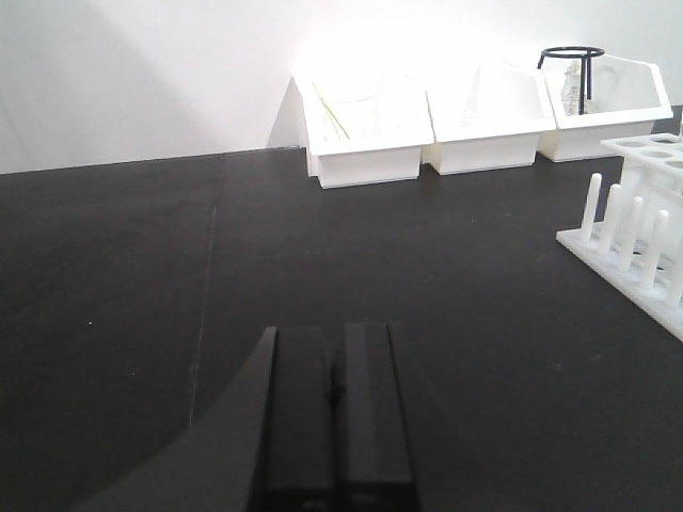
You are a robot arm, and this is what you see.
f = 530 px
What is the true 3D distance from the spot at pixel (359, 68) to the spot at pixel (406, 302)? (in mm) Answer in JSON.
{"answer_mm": 489}

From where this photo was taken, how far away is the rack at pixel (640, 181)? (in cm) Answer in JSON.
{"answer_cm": 44.4}

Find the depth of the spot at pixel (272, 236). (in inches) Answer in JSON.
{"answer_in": 22.3}

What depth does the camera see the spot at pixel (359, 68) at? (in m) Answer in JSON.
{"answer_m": 0.814}

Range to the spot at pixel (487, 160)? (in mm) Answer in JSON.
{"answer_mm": 692}

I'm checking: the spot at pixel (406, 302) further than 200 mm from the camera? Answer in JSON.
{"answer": true}

